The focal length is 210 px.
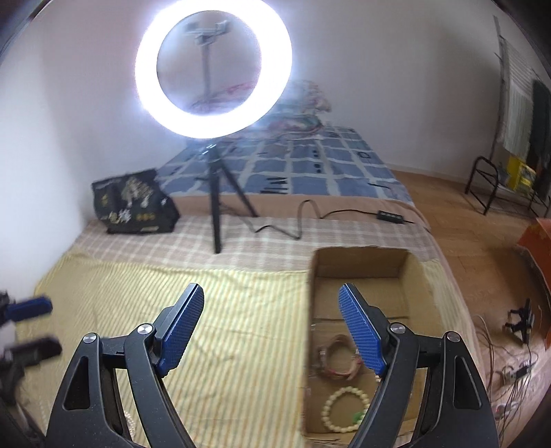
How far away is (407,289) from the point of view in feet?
0.905

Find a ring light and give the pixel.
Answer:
(214, 69)

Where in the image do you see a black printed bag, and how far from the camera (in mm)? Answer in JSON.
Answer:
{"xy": [136, 203], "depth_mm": 420}

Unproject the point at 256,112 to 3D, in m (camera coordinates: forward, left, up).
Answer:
(0.282, 0.022, 0.173)

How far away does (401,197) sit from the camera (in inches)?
21.91

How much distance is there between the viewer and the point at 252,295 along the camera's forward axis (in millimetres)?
319

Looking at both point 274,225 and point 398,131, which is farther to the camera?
point 398,131

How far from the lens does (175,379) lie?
0.209m

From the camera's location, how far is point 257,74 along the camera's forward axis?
24.1cm

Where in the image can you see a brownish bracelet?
(339,358)

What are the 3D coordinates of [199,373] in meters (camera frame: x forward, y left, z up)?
(0.219, 0.094, -0.189)

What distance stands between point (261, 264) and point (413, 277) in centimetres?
25.8

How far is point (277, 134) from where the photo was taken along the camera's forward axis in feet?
3.354

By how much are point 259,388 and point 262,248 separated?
0.252m

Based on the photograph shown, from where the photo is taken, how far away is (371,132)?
4.439ft

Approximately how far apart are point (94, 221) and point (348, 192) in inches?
31.29

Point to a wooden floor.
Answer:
(482, 241)

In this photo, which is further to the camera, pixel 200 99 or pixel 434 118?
pixel 434 118

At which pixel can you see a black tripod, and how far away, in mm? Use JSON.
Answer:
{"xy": [217, 200], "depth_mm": 388}

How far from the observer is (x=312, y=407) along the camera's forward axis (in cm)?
17.7

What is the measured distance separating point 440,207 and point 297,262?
49.99 inches

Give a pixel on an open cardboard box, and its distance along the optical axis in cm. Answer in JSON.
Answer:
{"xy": [365, 262], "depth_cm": 30.6}

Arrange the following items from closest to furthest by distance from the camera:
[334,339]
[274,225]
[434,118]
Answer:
1. [334,339]
2. [274,225]
3. [434,118]
